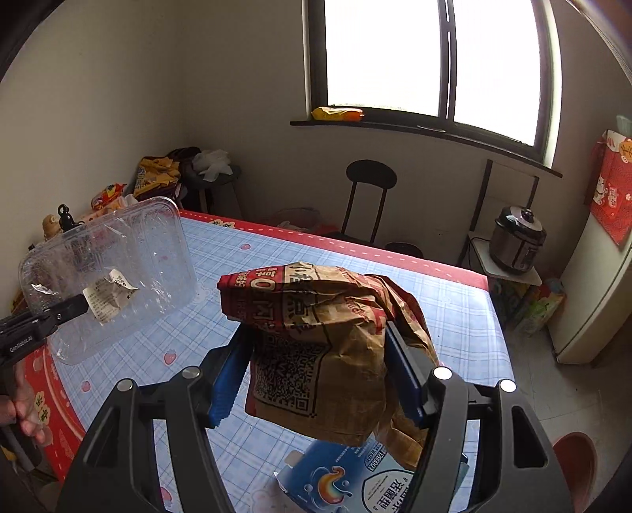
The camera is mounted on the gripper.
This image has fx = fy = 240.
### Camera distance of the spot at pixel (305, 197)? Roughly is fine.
139 cm

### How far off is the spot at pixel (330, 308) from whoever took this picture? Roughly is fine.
10 cm

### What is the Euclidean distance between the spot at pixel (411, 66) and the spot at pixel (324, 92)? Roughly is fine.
51 cm

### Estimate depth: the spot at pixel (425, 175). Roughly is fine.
112 cm

